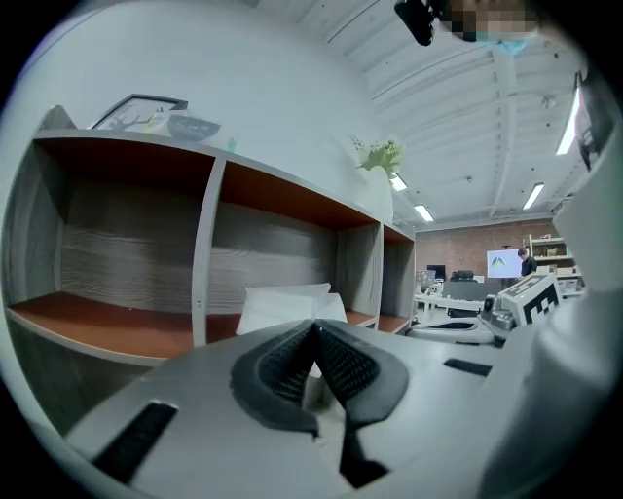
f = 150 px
- What's the depth to the point at (191, 295) in cm? Round it.
- 19 centimeters.
- If you measured straight from the point at (447, 286) to the point at (303, 228) with a ruler, what would you get in cm? Round it.
- 246 centimeters.
- Would you say the point at (261, 141) sits under 60 centimeters away from the camera? Write 1 for yes and 0 for no.
- 1
- How far off is the point at (295, 224) from the point at (261, 141) in cm? Round it.
- 21 centimeters.
